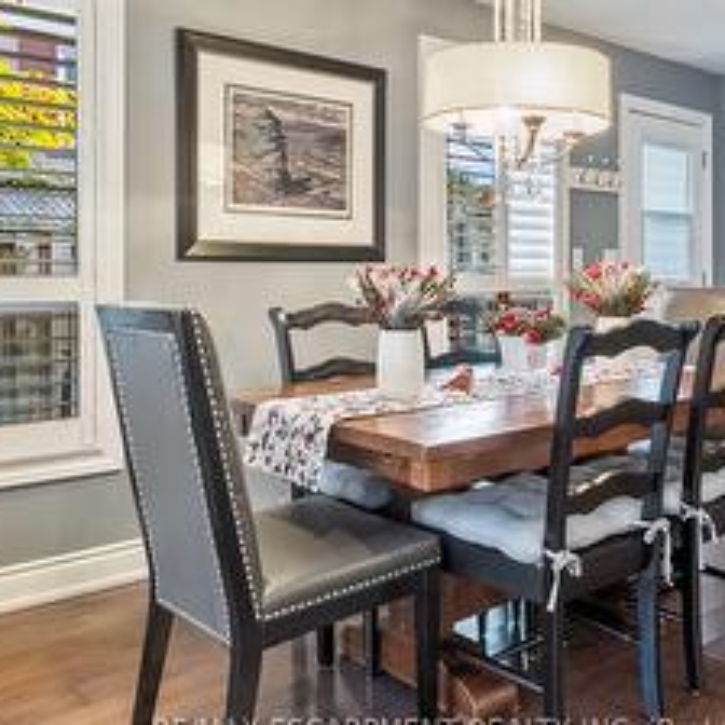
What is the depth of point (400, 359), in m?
2.295
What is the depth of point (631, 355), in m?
3.025
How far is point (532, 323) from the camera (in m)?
2.591
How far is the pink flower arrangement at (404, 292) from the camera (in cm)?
227.1
